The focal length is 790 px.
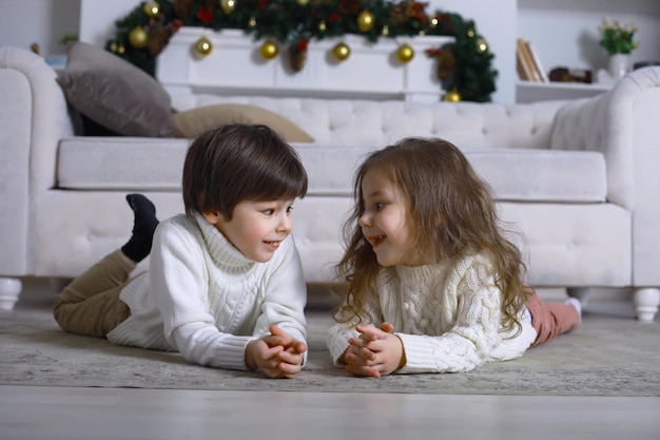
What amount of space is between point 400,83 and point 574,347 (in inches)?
113

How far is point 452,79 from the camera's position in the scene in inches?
168

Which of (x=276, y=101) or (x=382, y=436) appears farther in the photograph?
(x=276, y=101)

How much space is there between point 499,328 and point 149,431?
740mm

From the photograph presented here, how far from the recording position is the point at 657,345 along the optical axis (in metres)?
1.63

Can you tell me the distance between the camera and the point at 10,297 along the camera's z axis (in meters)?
2.09

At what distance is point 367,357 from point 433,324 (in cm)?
25

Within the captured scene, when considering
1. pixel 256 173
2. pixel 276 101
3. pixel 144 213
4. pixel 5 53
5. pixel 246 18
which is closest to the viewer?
pixel 256 173

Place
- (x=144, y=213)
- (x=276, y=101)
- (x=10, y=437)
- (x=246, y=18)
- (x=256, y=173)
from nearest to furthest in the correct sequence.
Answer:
(x=10, y=437), (x=256, y=173), (x=144, y=213), (x=276, y=101), (x=246, y=18)

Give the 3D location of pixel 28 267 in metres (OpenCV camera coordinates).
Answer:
(-0.79, 0.12, 2.07)

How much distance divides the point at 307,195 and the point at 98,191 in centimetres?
56

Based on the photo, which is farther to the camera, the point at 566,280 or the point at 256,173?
the point at 566,280

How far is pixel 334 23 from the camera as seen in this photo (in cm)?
409

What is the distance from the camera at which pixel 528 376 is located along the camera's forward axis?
1.18 m

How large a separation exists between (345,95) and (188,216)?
10.2ft

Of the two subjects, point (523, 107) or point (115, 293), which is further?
point (523, 107)

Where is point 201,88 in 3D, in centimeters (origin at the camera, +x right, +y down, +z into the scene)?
(-69, -71, 423)

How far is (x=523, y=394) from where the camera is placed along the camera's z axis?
3.36 feet

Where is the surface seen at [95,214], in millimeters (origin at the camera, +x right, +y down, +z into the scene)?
(-620, -14, 2082)

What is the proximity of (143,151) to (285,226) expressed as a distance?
997mm

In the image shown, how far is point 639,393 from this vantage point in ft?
3.45

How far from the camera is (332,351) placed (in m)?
1.26

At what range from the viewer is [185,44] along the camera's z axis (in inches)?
162
